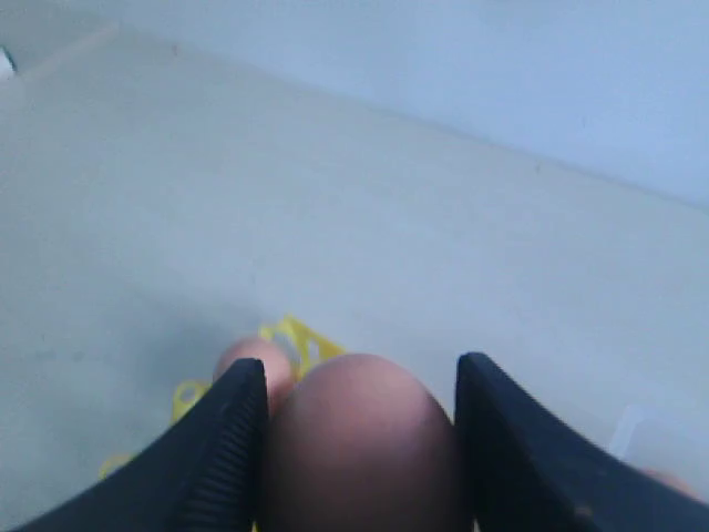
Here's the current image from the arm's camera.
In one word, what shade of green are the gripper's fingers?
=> Black
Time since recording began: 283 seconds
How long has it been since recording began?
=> It has been 283 seconds since recording began.
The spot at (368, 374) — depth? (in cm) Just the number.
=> 10.4
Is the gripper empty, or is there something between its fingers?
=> There is a rounded, pinkish-brown object between its fingers.
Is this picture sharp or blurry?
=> The picture looks soft and somewhat blurry.
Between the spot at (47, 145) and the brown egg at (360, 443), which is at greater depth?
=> spot at (47, 145)
